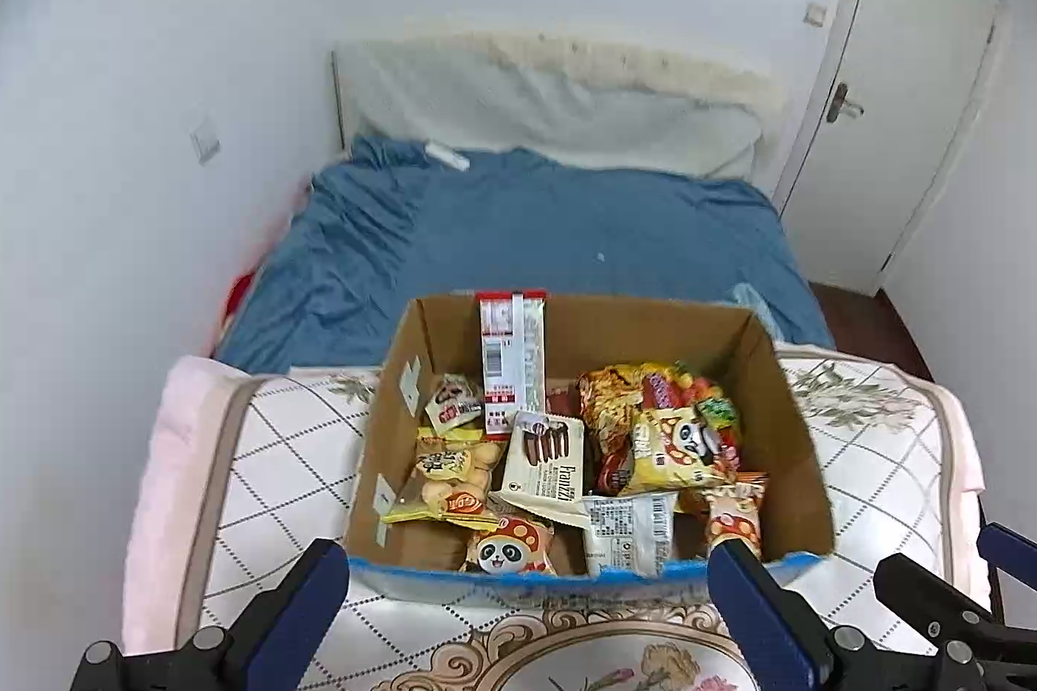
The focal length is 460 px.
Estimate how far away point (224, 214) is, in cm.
80.9
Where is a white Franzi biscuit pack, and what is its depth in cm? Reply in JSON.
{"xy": [543, 463], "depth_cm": 36.1}
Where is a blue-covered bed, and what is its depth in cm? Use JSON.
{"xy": [522, 241], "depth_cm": 112.3}
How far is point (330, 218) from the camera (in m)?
1.064
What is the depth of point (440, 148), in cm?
132.4
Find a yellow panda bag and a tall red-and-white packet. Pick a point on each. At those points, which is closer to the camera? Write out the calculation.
Yellow panda bag: at (673, 447), depth ≈ 34.4 cm
Tall red-and-white packet: at (512, 363), depth ≈ 40.8 cm
Comparison: 34.4 < 40.8
Closer: yellow panda bag
